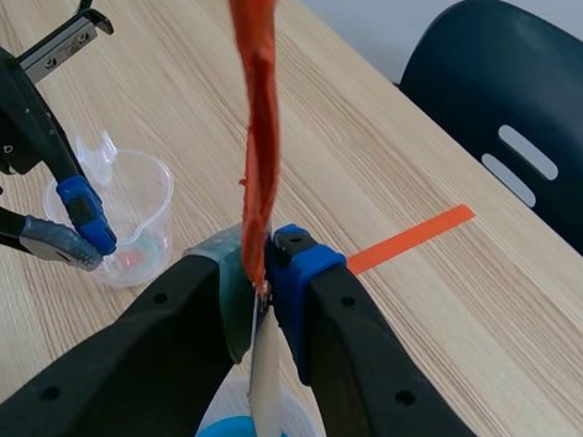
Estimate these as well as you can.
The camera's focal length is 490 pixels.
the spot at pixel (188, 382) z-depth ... 0.091 m
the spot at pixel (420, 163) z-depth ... 0.540 m
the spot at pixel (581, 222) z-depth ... 0.595 m
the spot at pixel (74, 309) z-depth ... 0.402 m
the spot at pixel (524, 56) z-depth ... 0.620 m
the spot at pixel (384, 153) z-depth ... 0.546 m
